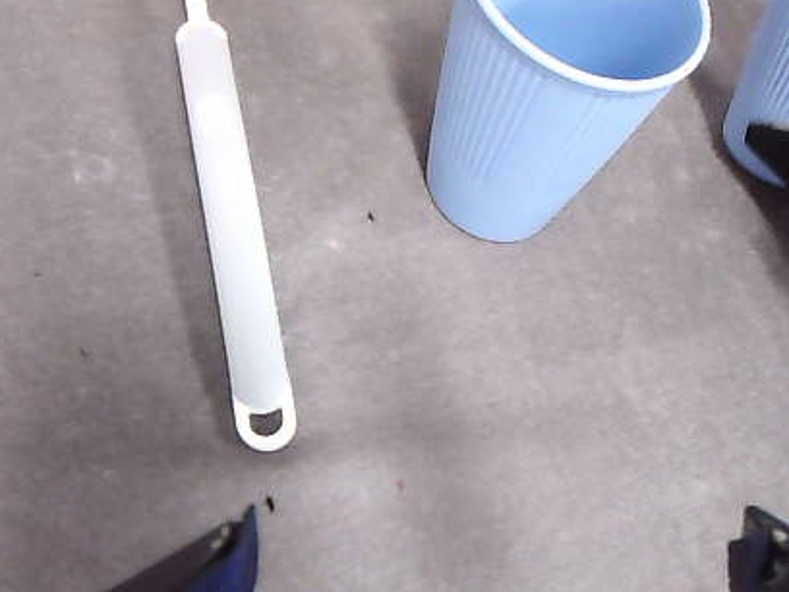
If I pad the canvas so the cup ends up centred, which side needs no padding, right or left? Left.
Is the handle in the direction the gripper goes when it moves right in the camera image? No.
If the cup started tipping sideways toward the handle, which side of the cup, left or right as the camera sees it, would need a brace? Left.
